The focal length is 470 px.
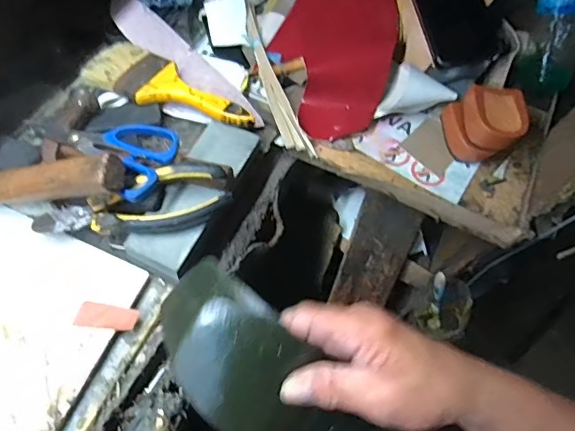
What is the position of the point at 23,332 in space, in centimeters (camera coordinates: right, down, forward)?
(-23.5, 10.3, 38.9)

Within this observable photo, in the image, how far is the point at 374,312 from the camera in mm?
317

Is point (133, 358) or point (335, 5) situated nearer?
point (133, 358)

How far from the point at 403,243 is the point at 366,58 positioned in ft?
0.958

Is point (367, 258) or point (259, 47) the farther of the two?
point (367, 258)

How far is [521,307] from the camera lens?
1196mm

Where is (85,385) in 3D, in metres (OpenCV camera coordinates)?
(-0.172, 0.143, 0.381)

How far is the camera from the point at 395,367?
1.004ft

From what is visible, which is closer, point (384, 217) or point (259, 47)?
point (259, 47)

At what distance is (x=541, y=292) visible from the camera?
47.52 inches

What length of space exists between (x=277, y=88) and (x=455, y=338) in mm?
459

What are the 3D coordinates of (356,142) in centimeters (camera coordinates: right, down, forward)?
(7.8, -9.0, 57.5)

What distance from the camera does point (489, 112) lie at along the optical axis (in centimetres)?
53.1

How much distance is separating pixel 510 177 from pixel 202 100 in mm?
363

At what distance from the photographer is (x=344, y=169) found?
0.555 meters

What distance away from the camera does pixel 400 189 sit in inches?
21.49

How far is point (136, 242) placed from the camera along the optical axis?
16.75 inches

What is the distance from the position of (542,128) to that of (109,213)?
0.529 meters

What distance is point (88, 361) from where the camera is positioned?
388 mm

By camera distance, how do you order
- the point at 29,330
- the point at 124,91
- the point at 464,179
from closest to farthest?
the point at 29,330, the point at 124,91, the point at 464,179

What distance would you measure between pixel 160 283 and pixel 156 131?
0.147 m

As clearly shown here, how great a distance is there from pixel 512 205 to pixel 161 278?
390 mm

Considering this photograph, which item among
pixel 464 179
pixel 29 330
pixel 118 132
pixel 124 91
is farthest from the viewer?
pixel 464 179
